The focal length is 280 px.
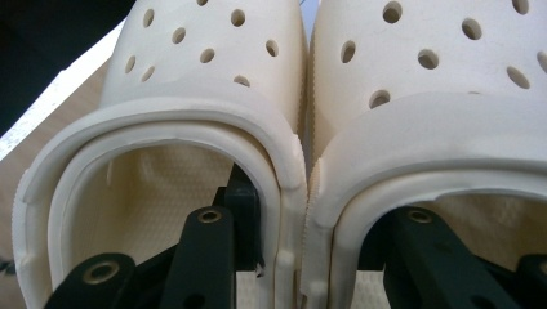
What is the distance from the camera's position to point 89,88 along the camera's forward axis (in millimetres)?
477

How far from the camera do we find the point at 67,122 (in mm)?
457

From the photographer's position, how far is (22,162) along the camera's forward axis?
44.0cm

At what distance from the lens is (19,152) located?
44.7 centimetres
